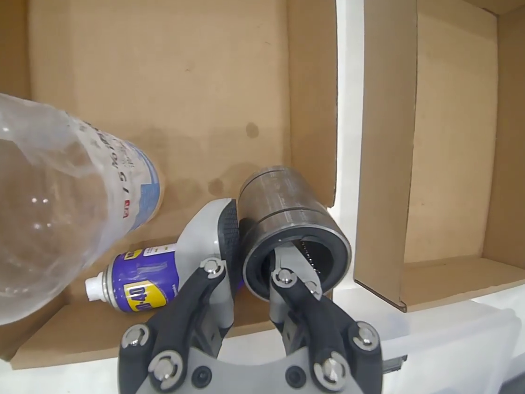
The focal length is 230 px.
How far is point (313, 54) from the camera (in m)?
0.153
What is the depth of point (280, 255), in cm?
10.7
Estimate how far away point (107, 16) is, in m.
0.156
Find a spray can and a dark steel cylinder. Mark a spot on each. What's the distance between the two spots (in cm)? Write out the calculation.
Spray can: pixel (141, 279), depth ≈ 14.9 cm
Dark steel cylinder: pixel (278, 207), depth ≈ 11.6 cm
Difference in the image plane ≈ 9.9 cm
Depth difference = 14.9 - 11.6 = 3.3 cm
Total distance = √(difference in the image plane² + depth difference²) = √(9.9² + 3.3²) = 10.4 cm
